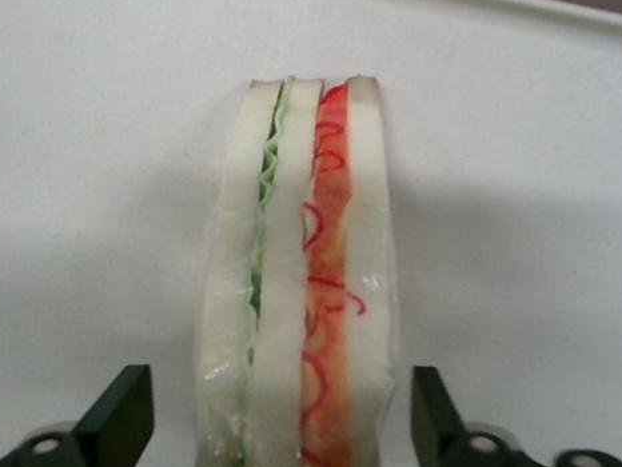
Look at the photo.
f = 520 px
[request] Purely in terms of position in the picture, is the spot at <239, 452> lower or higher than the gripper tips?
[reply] lower
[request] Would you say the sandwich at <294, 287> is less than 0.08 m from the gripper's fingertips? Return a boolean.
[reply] true
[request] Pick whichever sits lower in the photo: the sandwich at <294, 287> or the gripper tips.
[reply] the gripper tips
